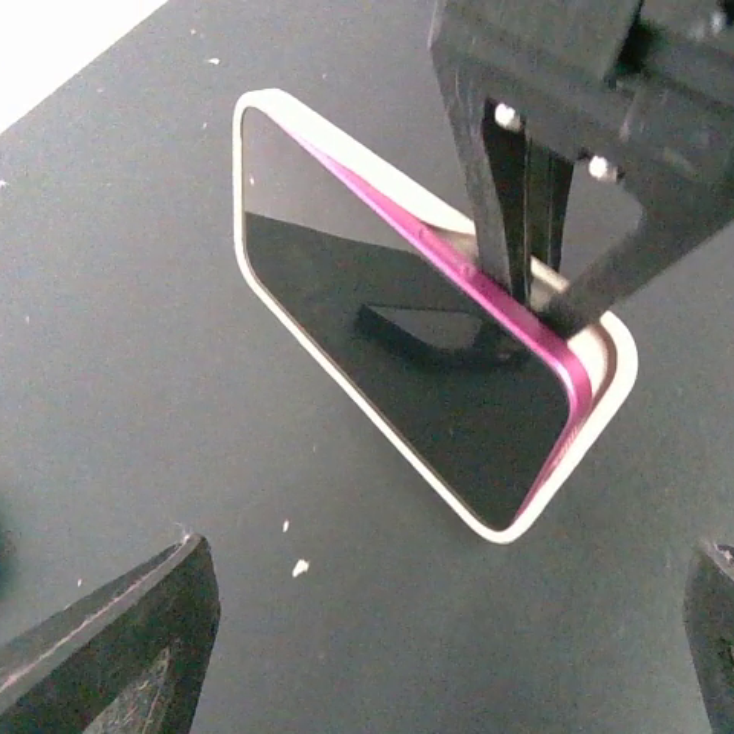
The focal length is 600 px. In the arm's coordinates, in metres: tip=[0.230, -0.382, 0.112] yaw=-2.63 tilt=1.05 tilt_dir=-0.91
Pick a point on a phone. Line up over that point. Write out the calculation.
Phone: pixel (358, 259)
Spot straight below the gripper: (541, 666)
Error right in the image: about -0.032 m
Error up in the image: about 0.092 m
Image right, in the arm's axes = (cos(yaw), sin(yaw)) = (cos(-2.63), sin(-2.63)) = (-0.872, -0.490)
Image up, in the arm's axes = (-sin(yaw), cos(yaw)) = (0.490, -0.872)
Move = error right * image right + error up * image up = -0.032 * (-0.872, -0.490) + 0.092 * (0.490, -0.872) = (0.073, -0.065) m
New position = tip + move = (0.230, -0.382) + (0.073, -0.065) = (0.303, -0.447) m
Distance to move = sqrt(0.073^2 + (-0.065)^2) = 0.098 m
Already lined up (within 0.02 m)? 0.098 >= 0.02, so no
